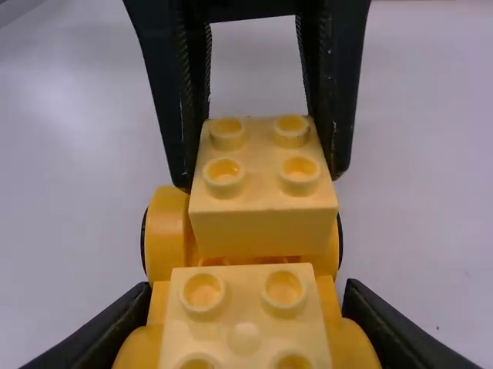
Am I, at my fingertips, closer than 0.6 inches to the yellow studded block @ (246, 308)? Return JSON.
=> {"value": false}
